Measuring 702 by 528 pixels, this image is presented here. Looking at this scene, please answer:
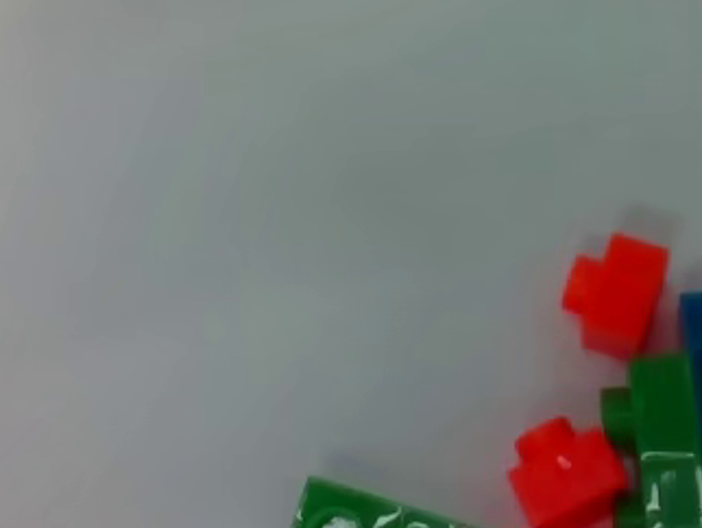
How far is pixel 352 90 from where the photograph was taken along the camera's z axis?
230mm

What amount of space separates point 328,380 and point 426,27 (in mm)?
64

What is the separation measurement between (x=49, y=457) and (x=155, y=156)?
0.053 meters

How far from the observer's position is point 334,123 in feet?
0.749

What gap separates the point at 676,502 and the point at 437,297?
2.03 inches

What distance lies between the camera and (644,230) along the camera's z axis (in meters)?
0.215

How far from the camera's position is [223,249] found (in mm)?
225

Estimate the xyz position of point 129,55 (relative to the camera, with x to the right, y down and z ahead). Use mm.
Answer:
(-39, -37, 238)

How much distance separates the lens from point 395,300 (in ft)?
0.716

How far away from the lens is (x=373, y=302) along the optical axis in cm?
21.9

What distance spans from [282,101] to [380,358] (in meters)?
0.049

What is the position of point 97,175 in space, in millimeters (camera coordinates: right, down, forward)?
(-43, -15, 233)

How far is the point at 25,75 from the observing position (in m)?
0.240

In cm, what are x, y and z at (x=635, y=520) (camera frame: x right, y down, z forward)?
(4.2, 3.8, 19.5)

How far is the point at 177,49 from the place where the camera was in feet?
0.778

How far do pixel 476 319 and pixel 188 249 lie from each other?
50 millimetres

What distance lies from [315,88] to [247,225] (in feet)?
0.088

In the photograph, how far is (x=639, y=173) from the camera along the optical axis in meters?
0.217
